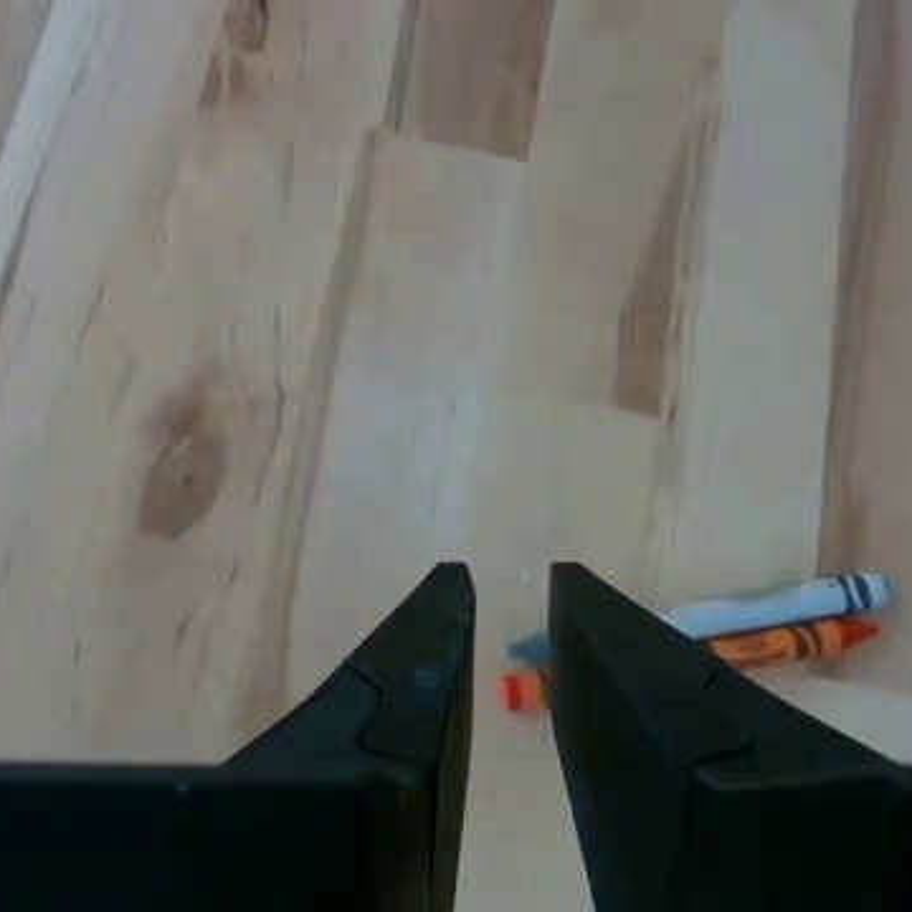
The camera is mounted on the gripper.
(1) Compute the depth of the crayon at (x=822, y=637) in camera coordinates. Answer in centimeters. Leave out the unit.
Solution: 19.2
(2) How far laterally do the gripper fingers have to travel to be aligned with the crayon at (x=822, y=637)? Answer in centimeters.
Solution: right 7.9
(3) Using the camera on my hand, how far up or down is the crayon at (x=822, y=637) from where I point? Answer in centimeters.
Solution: down 4.9
